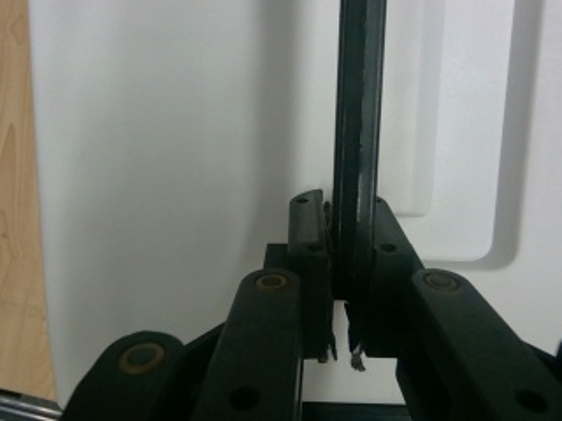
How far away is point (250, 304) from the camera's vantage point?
0.07 metres

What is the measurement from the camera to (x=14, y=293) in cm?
34.6

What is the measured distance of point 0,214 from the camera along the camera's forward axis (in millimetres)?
334

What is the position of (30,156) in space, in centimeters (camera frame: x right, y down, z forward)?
(-20.6, -4.4, 32.3)

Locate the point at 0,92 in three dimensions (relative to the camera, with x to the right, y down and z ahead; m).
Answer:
(-0.225, -0.096, 0.316)

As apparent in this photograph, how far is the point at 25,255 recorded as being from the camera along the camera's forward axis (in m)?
0.34

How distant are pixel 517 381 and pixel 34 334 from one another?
1.325 ft

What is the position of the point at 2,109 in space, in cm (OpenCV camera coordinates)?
(-22.6, -8.2, 31.8)

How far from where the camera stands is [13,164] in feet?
1.07

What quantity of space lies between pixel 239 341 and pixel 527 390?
4.1 centimetres

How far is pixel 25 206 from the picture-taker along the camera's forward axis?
33.1cm

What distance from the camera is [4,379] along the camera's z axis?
14.20 inches

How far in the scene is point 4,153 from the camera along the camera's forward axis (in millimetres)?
324

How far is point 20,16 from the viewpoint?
0.30 metres
